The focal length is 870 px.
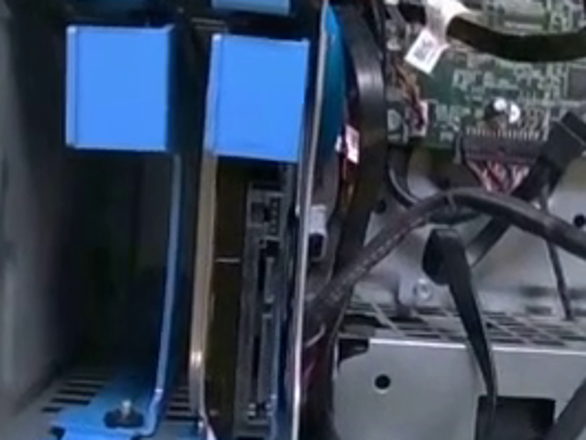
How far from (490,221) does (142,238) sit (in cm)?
13.3

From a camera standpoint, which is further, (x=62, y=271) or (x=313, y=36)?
(x=62, y=271)

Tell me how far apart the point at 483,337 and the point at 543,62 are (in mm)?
127

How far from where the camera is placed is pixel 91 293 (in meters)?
0.307

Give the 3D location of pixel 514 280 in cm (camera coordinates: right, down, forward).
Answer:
(8.8, 2.4, 34.0)

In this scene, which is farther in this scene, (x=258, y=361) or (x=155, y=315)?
(x=155, y=315)

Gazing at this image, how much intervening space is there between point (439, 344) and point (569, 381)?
41 mm

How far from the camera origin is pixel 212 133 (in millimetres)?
188

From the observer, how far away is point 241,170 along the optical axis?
0.196 m

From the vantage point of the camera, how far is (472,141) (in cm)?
32.3

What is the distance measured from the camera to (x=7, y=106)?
0.198 metres

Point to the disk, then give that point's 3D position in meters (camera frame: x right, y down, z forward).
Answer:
[254, 269], at (-0.008, 0.011, 0.197)

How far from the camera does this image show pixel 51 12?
8.08 inches

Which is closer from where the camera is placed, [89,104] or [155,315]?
[89,104]

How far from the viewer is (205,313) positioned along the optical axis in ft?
0.648

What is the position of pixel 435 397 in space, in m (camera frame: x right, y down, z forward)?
(0.042, 0.052, 0.252)

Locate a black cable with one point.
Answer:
[463, 300]

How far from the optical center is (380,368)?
252 millimetres
